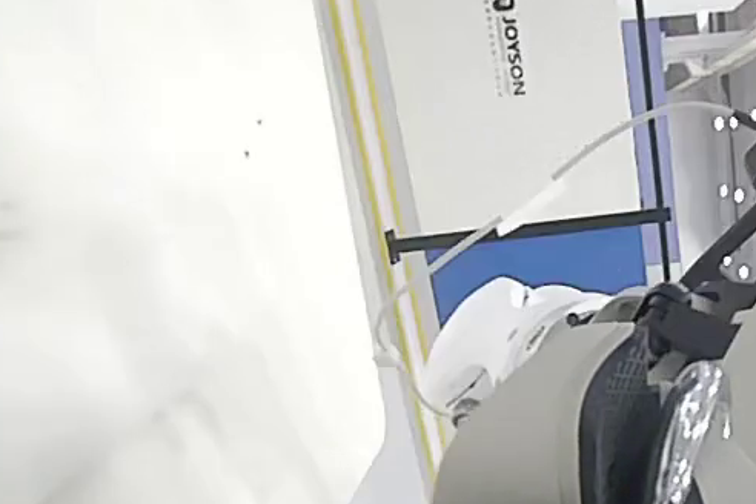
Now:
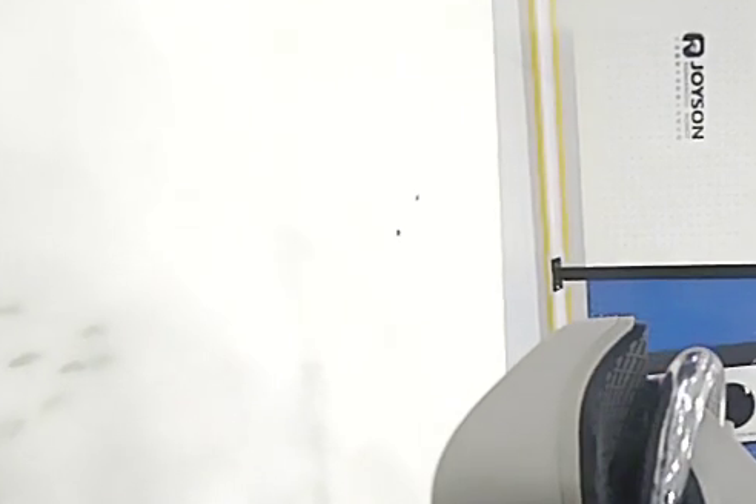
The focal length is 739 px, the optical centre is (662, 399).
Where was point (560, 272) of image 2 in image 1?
[395, 245]
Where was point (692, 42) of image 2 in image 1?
out of view
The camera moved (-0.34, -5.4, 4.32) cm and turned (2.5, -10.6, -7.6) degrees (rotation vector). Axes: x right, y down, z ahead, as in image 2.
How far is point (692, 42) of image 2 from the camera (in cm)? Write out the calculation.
Same point in image 1: out of view, so can't triangulate
Depth: about 274.0 cm
